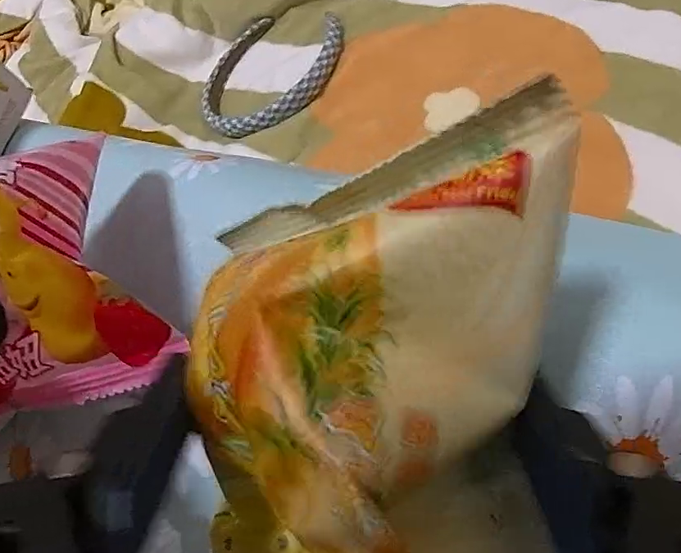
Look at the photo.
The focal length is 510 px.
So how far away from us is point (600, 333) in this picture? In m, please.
0.126 m
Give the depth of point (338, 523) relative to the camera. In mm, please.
77 mm
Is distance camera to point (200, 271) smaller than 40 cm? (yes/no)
Yes
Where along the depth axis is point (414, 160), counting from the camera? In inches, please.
3.0 in
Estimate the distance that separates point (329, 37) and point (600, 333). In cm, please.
40.2 cm
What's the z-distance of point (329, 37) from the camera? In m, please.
0.437 m
